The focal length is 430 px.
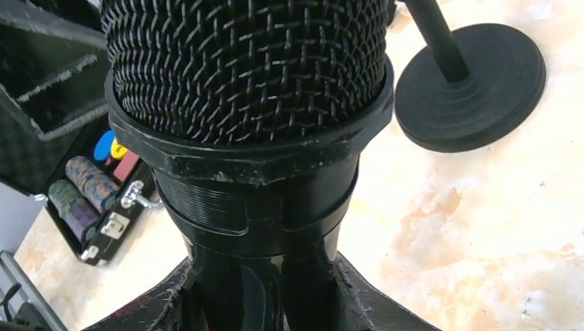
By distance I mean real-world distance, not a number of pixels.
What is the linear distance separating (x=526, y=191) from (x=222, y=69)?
0.270 meters

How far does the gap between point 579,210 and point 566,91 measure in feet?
0.288

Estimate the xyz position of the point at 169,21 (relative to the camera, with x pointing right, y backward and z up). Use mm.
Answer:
(-18, -65, 21)

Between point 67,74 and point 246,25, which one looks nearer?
point 246,25

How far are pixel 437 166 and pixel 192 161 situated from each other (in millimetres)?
285

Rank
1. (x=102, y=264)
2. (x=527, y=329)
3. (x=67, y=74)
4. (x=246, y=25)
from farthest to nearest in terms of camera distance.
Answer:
(x=102, y=264) > (x=527, y=329) > (x=67, y=74) > (x=246, y=25)

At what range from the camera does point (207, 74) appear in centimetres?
6.7

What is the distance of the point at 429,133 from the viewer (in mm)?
332

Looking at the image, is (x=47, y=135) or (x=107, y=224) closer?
(x=47, y=135)

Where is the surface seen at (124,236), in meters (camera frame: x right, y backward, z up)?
(-0.210, -0.529, -0.089)

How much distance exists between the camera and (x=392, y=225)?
324 millimetres

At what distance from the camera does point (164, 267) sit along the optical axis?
46.0cm

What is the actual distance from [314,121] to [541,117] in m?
0.282

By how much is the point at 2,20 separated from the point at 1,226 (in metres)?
0.697

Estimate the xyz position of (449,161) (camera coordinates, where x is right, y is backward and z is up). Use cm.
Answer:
(11.7, -32.4, 0.2)

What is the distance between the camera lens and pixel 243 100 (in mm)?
68

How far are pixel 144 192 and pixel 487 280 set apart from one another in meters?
0.394

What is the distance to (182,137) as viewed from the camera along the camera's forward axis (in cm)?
7.2

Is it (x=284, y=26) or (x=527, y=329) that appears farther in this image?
(x=527, y=329)

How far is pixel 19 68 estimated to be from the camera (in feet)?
0.695

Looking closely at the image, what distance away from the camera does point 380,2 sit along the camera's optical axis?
0.247ft

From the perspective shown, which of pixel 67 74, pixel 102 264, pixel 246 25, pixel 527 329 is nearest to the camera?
pixel 246 25

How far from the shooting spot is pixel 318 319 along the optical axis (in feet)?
0.365
